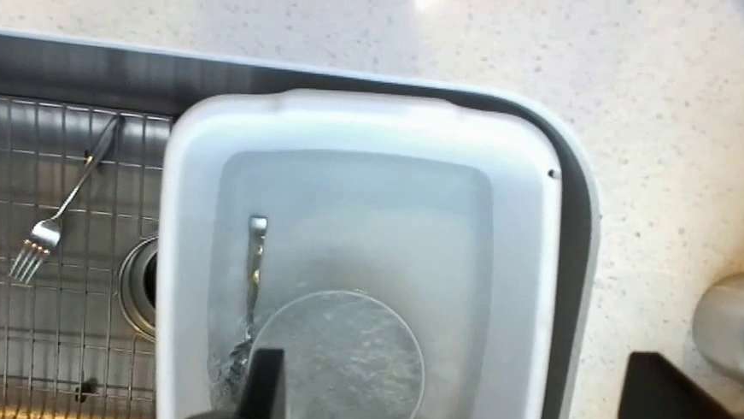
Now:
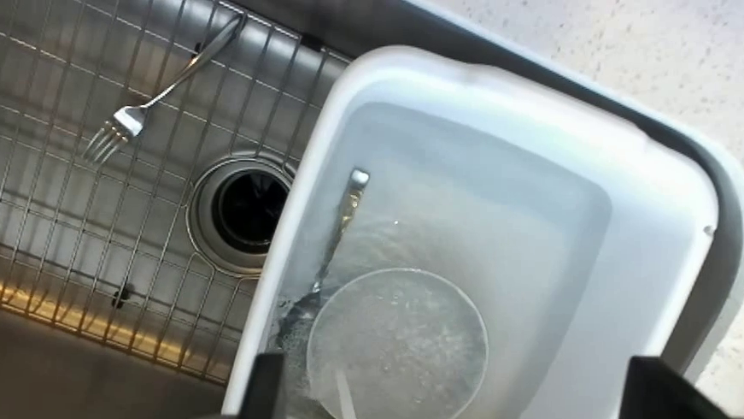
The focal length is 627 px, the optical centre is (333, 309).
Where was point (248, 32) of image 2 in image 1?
[128, 128]
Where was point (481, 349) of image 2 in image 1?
[413, 349]
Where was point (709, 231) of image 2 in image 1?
[554, 174]
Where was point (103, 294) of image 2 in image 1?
[66, 393]
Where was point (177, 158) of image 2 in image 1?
[96, 253]
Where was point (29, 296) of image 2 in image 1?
[3, 412]
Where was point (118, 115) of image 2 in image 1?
[35, 231]
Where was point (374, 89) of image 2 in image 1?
[204, 141]
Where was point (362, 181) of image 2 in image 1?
[262, 226]
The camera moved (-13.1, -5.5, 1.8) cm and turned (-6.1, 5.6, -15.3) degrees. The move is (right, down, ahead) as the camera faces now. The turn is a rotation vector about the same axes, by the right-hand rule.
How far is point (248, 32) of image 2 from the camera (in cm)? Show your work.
In image 1: (128, 128)
Lens distortion: small
Corrected for the turn = (128, 128) rotated by (6.1, -5.6, 15.3) degrees = (118, -15)
Shift in x = 118 - 248 = -130 px
Pixels from centre = 118 - 333 = -215 px
Depth = (focal length * move right - pixels from centre * move ahead) / shift = (627 * (-13.1) - (-215) * 1.8) / (-130) = (-8213.7 - (-387)) / (-130) = -7826.7 / (-130) = 60.2 cm
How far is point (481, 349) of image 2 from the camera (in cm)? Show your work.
In image 1: (413, 349)
Lens distortion: small
Corrected for the turn = (413, 349) rotated by (6.1, -5.6, 15.3) degrees = (347, 294)
Shift in x = 347 - 481 = -134 px
Pixels from centre = 347 - 333 = 14 px
Depth = (focal length * move right - pixels from centre * move ahead) / shift = (627 * (-13.1) - 14 * 1.8) / (-134) = (-8213.7 - 25.2) / (-134) = -8238.9 / (-134) = 61.5 cm
